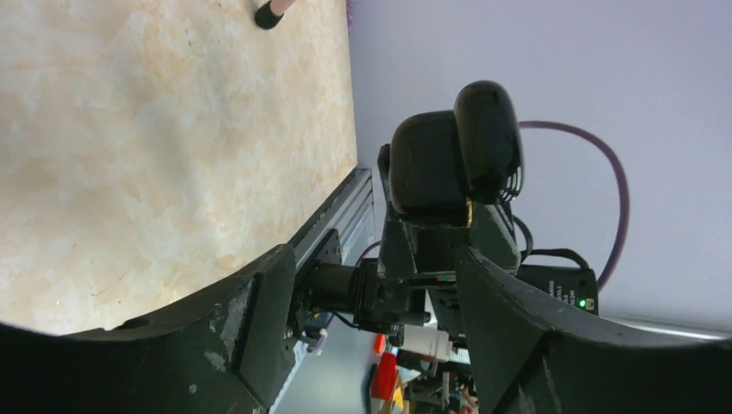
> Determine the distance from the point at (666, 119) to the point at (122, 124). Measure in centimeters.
About 70.0 centimeters.
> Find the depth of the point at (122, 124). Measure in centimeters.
22.4 centimeters from the camera.
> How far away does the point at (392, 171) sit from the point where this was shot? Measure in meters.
The depth is 0.149 meters.
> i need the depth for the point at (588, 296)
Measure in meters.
The depth is 0.251 meters.
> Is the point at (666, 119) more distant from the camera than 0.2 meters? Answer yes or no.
yes
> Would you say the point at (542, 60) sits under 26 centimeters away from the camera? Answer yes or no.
no
